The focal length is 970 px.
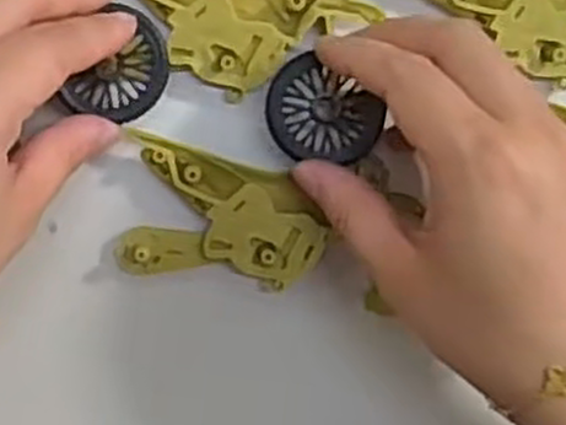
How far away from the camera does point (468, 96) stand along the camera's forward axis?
0.917 feet

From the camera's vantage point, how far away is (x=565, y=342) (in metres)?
0.274

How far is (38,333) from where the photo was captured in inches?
12.67

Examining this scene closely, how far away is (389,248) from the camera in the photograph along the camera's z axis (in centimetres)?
29.3

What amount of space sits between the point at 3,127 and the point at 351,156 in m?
0.119

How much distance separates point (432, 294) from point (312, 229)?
0.187 feet

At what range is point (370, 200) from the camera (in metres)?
0.301

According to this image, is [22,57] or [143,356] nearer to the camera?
[22,57]

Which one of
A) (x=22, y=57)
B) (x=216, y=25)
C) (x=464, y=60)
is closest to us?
(x=22, y=57)

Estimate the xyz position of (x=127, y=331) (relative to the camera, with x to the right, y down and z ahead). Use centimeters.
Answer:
(-5.3, 4.0, 32.9)

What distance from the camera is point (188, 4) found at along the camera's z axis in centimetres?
31.5

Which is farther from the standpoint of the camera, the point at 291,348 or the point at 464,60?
the point at 291,348

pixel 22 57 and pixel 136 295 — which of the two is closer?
pixel 22 57

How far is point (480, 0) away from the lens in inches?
13.09

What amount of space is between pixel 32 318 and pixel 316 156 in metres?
0.109

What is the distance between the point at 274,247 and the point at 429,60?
8.2 cm

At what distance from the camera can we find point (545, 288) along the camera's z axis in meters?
0.268

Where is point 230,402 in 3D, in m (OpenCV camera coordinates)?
(-0.018, 0.064, 0.334)

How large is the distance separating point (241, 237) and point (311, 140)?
4.0cm

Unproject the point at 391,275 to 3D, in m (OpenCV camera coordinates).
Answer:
(0.031, 0.018, 0.292)

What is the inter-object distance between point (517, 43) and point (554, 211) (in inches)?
3.46

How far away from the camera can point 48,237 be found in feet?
1.062

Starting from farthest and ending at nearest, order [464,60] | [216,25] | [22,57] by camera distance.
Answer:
[216,25] > [464,60] > [22,57]
